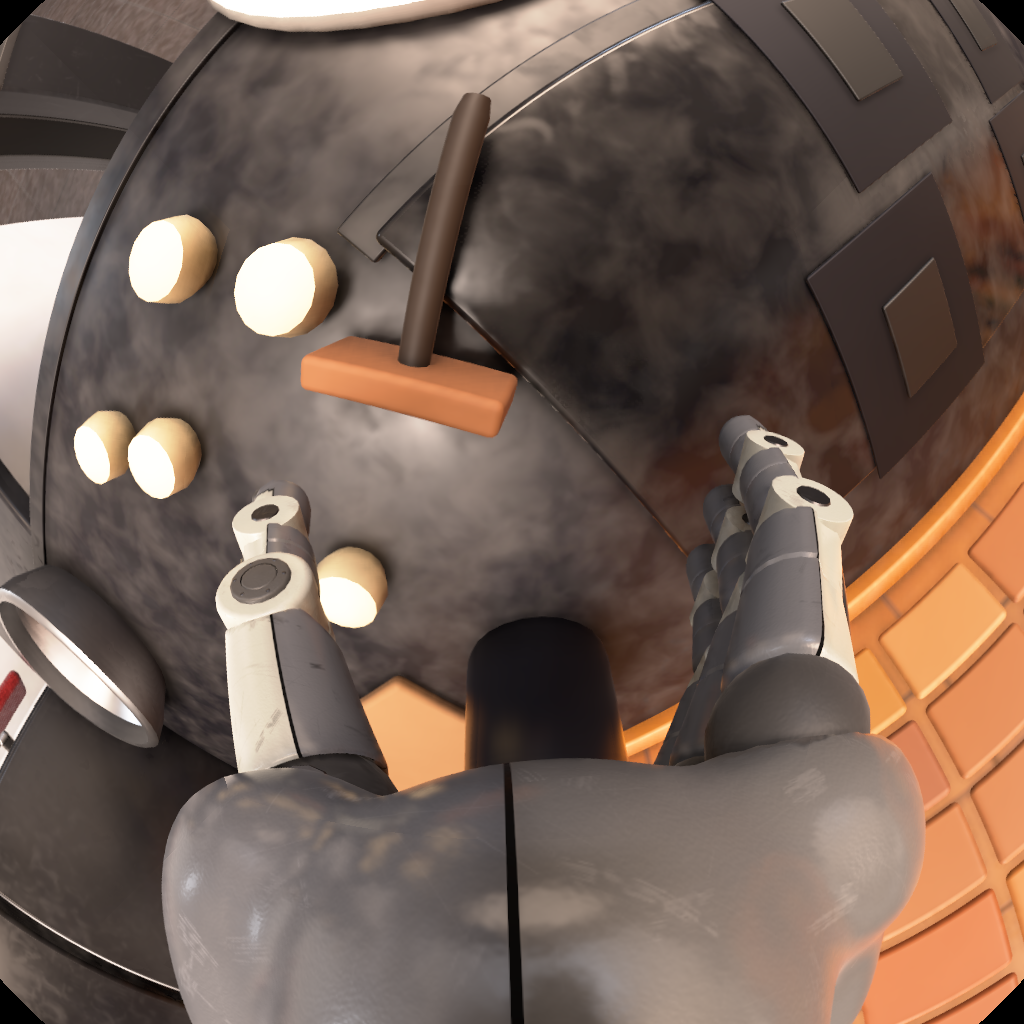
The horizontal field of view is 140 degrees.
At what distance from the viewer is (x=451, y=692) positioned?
1.233 ft

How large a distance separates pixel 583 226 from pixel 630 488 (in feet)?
0.500

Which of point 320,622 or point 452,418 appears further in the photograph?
point 452,418

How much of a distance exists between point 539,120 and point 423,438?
19.0cm

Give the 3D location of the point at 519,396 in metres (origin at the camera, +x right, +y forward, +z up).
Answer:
(0.004, 0.231, 0.066)

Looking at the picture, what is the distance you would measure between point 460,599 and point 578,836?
11.53 inches

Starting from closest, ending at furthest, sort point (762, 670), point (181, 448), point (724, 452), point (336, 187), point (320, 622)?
1. point (762, 670)
2. point (320, 622)
3. point (724, 452)
4. point (336, 187)
5. point (181, 448)

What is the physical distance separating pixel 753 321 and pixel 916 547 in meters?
0.323

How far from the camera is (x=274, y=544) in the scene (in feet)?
0.362

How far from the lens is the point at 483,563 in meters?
0.293

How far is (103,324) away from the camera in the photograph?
0.179 m

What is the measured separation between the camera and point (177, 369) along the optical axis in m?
0.207

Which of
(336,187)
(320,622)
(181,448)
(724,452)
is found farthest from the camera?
(181,448)

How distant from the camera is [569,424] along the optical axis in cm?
24.1

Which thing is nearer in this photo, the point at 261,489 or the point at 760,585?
the point at 760,585

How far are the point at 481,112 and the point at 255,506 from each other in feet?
0.591

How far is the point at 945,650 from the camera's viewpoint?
21.8 cm

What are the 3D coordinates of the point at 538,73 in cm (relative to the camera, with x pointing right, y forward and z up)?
(1.3, 12.6, 22.0)

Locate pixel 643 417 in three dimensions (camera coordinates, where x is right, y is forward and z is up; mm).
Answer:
(74, 222, 53)

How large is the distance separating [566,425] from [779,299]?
0.496ft

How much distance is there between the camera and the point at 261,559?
0.328 feet

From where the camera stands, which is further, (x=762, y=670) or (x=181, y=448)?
(x=181, y=448)

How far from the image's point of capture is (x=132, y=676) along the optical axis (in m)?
0.311
